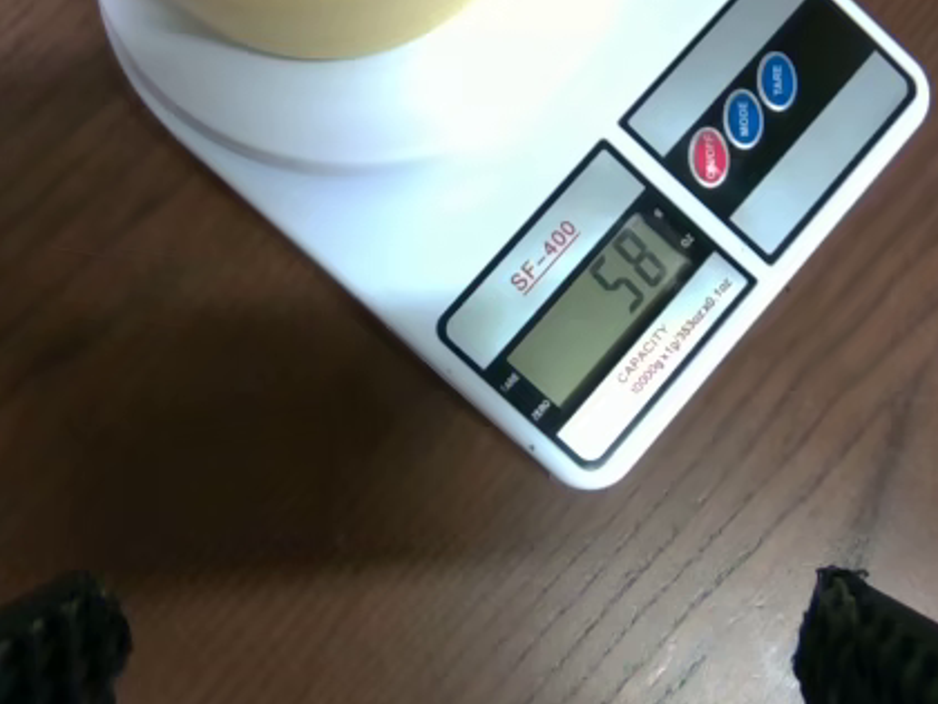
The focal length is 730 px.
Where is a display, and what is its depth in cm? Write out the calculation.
Pixel: (637, 267)
Endpoints: (534, 383), (664, 239)
Span in pixels = sqrt((664 - 534)^2 + (383 - 239)^2) = 194 px
Physical span: about 5.1 cm
Depth = focal length * physical span / span in pixels = 730 * 5.1 / 194 = 19.2 cm
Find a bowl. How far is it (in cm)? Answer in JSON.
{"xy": [340, 18], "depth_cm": 14.4}
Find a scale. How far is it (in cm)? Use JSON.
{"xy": [563, 177], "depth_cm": 18.7}
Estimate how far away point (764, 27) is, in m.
0.20
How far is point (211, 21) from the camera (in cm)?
15.5
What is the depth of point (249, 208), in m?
0.21
